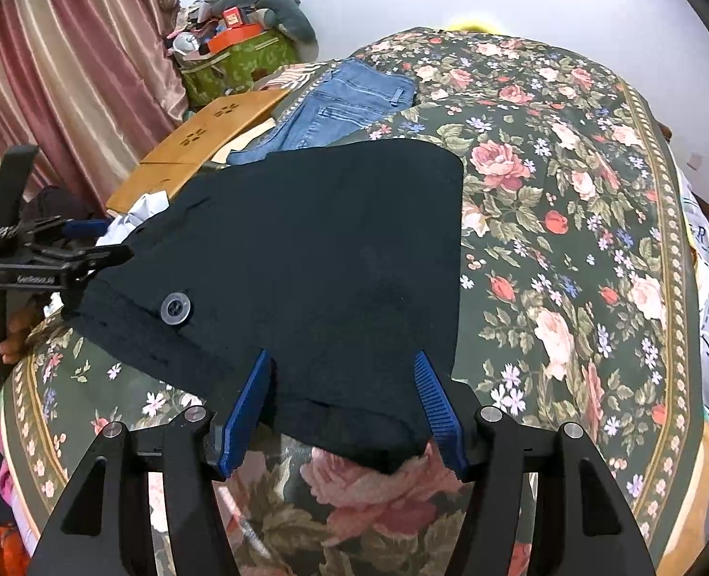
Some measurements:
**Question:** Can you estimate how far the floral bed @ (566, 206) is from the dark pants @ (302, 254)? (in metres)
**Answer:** 0.262m

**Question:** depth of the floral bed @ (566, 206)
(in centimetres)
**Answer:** 23.3cm

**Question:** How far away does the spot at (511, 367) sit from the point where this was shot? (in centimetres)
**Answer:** 13.2cm

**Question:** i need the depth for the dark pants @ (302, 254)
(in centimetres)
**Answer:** 14.8cm

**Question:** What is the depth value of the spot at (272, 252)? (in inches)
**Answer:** 5.9in

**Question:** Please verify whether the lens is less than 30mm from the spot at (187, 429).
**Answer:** no

